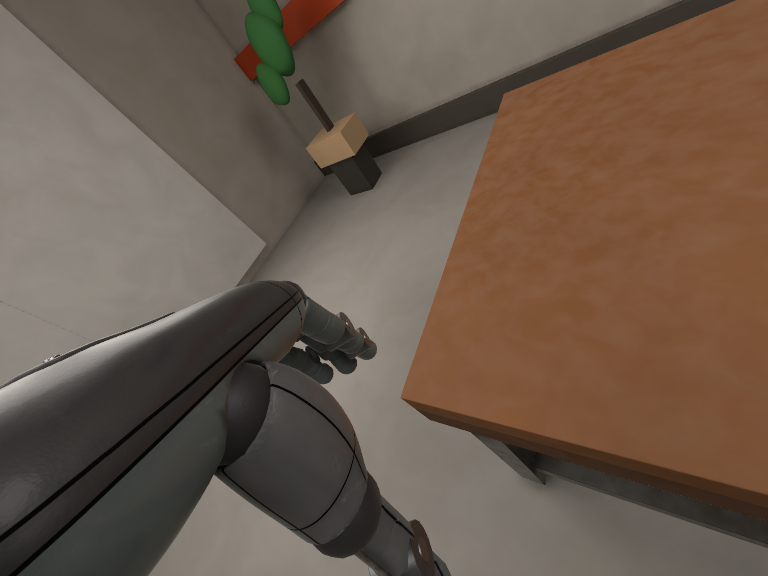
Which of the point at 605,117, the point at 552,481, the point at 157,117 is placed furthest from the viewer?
the point at 157,117

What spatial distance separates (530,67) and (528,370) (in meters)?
2.676

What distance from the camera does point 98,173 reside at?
221.6 centimetres

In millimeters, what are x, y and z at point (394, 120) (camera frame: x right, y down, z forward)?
(105, -1676, 3012)

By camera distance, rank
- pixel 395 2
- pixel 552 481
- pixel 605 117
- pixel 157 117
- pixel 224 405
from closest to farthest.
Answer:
pixel 224 405 < pixel 605 117 < pixel 552 481 < pixel 395 2 < pixel 157 117

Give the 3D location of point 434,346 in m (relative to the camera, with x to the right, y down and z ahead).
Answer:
(0.089, 0.103, 0.528)

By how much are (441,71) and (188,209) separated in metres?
2.480

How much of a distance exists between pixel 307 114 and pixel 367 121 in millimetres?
727

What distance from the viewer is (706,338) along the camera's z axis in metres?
0.343

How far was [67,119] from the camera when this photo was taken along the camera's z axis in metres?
2.095

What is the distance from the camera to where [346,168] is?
282.5 centimetres

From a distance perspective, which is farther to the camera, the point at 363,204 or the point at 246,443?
the point at 363,204

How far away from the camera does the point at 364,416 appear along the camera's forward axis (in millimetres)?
1439

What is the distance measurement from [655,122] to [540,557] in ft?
3.679

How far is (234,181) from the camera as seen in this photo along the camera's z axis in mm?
3021

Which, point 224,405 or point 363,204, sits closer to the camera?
point 224,405

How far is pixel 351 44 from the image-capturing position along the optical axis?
8.484 ft

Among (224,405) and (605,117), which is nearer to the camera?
(224,405)

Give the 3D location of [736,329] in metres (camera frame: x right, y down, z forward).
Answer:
(0.392, 0.046, 0.334)

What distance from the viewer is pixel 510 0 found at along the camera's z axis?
2012 mm

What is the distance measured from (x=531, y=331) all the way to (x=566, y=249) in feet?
0.540

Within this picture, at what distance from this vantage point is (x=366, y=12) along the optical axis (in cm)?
235.9

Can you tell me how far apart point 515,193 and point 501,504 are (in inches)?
37.99
